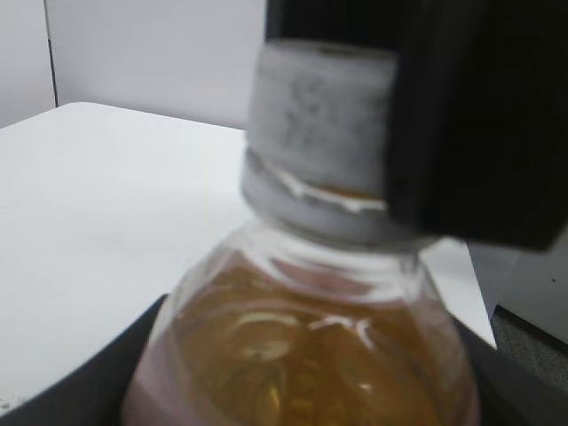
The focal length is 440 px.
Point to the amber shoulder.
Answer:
(302,347)

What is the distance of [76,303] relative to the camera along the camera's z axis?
308 mm

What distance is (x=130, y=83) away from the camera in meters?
0.66

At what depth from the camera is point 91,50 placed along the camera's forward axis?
645 millimetres

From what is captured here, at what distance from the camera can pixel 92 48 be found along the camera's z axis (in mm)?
643

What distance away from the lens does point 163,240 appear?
384 millimetres

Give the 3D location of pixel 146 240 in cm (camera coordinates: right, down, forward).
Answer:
(-11.9, 3.7, 38.1)

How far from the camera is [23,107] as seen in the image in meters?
0.66

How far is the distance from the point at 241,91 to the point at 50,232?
0.34m

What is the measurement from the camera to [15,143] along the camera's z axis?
52.3cm

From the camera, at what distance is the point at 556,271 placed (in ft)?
3.38

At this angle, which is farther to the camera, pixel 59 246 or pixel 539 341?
pixel 539 341

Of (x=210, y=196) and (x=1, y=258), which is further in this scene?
(x=210, y=196)

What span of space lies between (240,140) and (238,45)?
0.423 feet

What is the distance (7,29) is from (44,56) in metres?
0.06

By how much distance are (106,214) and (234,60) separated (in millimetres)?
303

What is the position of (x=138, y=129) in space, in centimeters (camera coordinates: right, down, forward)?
(-20.0, -9.5, 60.3)

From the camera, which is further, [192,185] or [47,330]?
[192,185]
